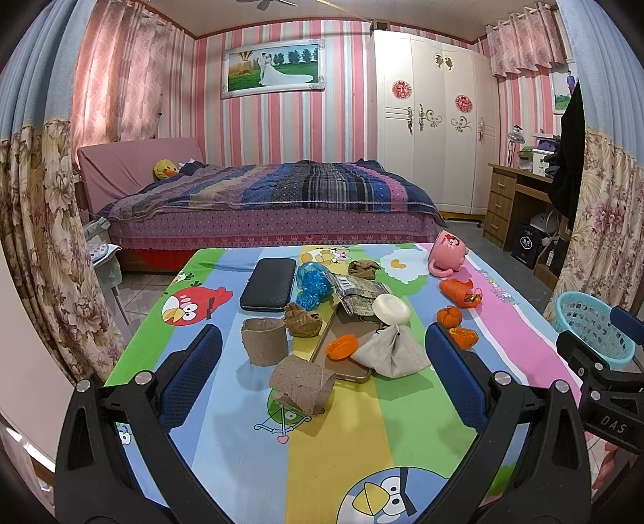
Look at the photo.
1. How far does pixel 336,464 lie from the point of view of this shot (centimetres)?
16.9 centimetres
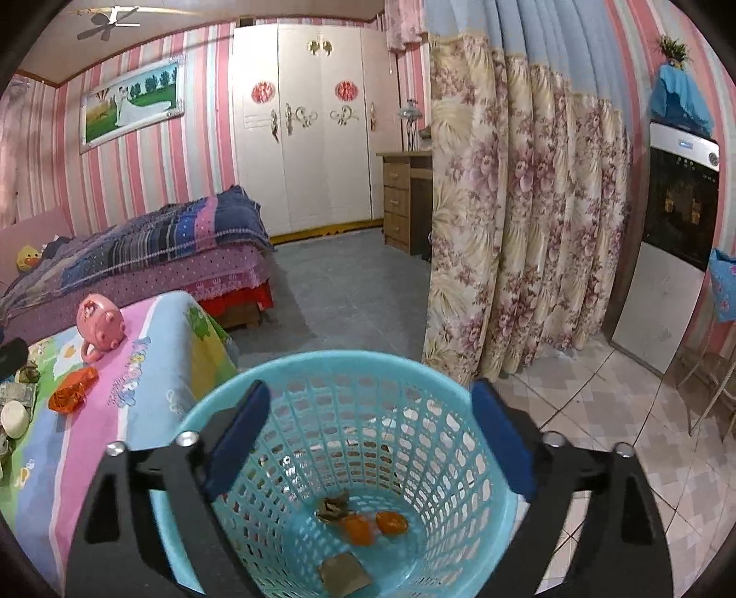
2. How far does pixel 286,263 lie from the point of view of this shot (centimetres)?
198.3 centimetres
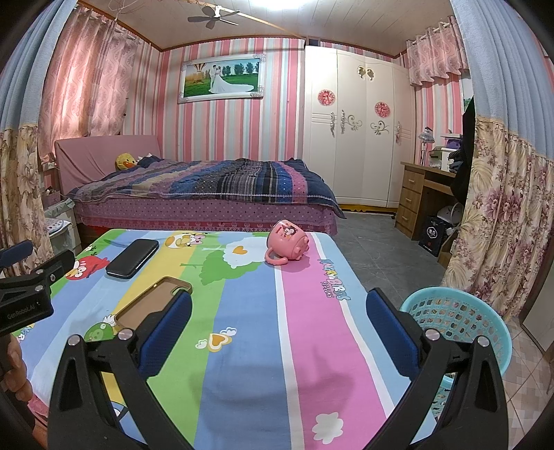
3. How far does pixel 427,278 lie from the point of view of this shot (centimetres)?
120.9 centimetres
